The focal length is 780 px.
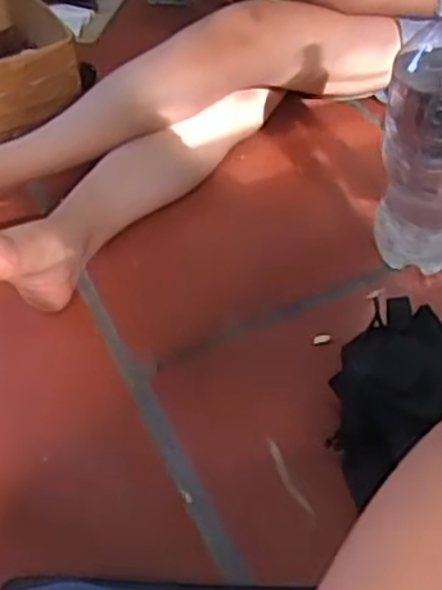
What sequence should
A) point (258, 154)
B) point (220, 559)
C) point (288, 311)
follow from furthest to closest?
point (258, 154), point (288, 311), point (220, 559)

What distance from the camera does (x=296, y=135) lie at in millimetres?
1132

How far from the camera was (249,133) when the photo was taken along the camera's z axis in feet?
3.673

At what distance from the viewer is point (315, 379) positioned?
2.720 feet

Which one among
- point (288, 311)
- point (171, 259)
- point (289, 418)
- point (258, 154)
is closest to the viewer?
point (289, 418)

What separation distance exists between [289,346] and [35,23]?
0.752 meters

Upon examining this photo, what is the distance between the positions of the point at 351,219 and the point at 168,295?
0.263 m

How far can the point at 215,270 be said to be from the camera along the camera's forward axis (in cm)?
99.8

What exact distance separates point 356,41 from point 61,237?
1.655 feet

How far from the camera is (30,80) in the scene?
1.073 m

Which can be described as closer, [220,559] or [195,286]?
[220,559]

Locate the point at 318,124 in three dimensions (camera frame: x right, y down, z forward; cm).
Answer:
(14.8, -26.1, 116.5)

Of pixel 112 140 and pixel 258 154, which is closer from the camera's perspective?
pixel 112 140

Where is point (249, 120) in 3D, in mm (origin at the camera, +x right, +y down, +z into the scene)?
(42, -252, 1104)

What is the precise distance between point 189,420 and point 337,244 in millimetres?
344

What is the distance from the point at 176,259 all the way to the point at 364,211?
25.9 centimetres

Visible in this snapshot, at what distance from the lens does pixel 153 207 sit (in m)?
1.020

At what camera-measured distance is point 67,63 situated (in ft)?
3.557

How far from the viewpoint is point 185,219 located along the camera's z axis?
1.004 m

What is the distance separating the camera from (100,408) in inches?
32.12

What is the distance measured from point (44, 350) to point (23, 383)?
0.161ft

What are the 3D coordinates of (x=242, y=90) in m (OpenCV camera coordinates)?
(0.030, -0.284, 1.060)
